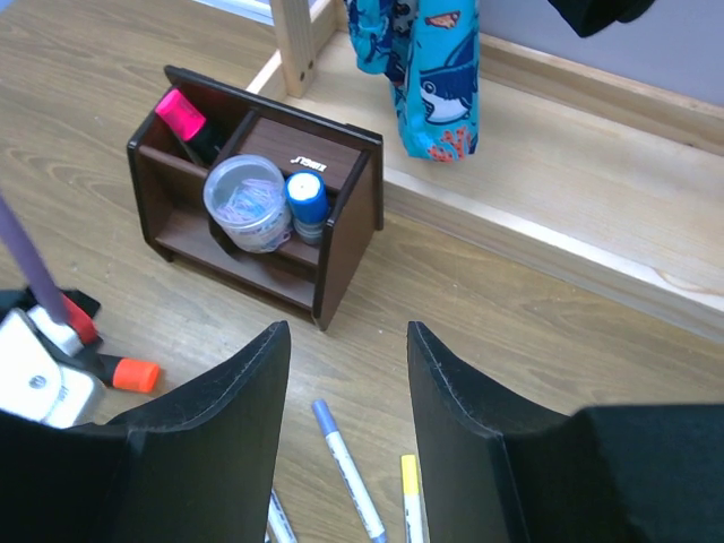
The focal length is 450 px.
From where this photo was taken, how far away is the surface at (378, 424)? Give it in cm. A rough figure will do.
39
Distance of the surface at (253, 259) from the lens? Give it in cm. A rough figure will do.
40
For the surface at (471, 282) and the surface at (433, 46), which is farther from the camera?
surface at (471, 282)
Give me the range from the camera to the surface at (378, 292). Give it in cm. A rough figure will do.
44
